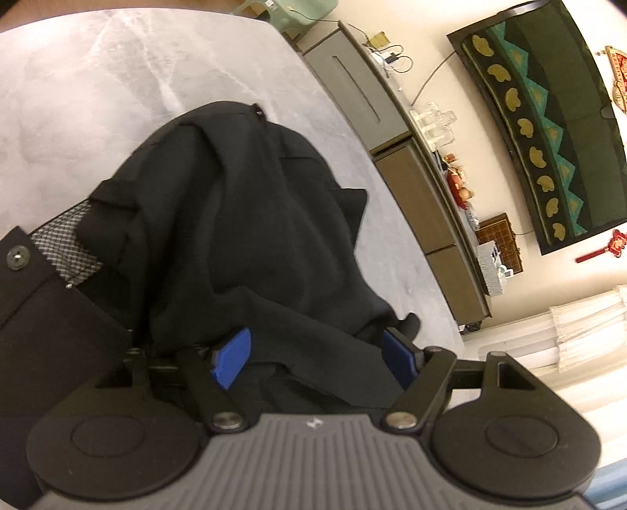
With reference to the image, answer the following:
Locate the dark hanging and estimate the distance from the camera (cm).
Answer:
[549, 130], 107.4 cm

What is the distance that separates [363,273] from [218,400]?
0.33 metres

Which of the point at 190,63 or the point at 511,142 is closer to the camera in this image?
the point at 190,63

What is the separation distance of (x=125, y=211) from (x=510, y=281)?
225.2 cm

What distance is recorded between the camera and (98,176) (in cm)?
15.2

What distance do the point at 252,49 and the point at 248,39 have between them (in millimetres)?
30

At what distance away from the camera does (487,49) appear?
1002 millimetres

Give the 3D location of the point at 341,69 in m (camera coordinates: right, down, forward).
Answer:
(0.121, -0.960, 1.196)

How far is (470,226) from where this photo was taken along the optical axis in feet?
5.07

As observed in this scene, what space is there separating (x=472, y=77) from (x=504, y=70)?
8.00 inches

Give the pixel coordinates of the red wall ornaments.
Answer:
(620, 78)

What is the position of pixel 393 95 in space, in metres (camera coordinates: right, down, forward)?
(0.361, -0.798, 1.172)

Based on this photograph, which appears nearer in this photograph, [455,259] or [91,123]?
[91,123]

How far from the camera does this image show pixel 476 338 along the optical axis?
6.163 feet

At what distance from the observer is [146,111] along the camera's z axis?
0.628ft

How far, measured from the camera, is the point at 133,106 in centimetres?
18.1

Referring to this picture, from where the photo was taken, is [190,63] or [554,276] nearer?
[190,63]

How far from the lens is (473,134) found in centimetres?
140.0

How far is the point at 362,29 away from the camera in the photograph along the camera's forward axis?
128.2 centimetres
